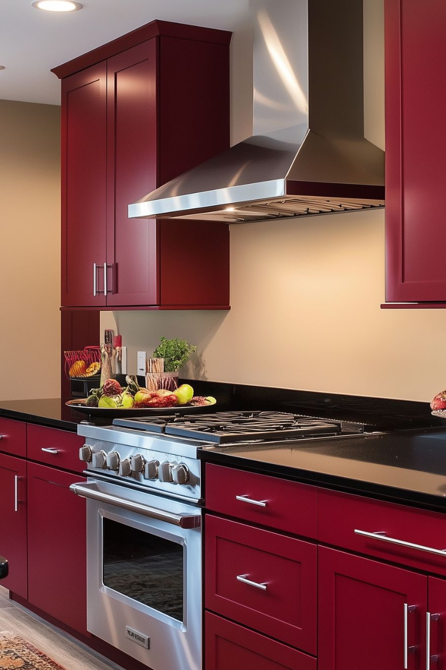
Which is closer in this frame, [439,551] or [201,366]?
[439,551]

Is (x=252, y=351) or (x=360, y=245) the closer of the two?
(x=360, y=245)

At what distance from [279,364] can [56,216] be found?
8.89 feet

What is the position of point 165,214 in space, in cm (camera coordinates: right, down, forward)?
(-22, -45, 348)

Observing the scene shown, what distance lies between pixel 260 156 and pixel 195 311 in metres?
1.22

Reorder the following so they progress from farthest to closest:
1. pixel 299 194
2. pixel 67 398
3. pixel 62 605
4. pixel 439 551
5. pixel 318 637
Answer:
1. pixel 67 398
2. pixel 62 605
3. pixel 299 194
4. pixel 318 637
5. pixel 439 551

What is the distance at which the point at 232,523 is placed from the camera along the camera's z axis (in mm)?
2664

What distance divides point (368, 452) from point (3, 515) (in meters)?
2.07

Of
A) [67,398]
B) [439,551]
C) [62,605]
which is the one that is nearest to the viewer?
[439,551]

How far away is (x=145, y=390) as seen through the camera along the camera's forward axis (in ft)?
12.4

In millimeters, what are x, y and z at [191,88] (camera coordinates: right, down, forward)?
(-133, -1043, 3946)

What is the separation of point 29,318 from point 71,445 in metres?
2.48

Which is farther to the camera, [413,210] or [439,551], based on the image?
[413,210]

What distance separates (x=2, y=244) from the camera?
576cm

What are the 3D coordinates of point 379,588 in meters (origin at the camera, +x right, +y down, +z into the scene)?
(0.36, 0.58, 2.18)

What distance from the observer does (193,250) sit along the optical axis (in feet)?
13.0

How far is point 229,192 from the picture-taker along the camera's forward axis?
3.07 meters

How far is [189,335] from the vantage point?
4323 millimetres

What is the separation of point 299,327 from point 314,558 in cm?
140

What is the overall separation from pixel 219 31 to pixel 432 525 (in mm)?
2659

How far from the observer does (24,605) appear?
4.08 m

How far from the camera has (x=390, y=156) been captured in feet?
8.97

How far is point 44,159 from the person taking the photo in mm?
5891
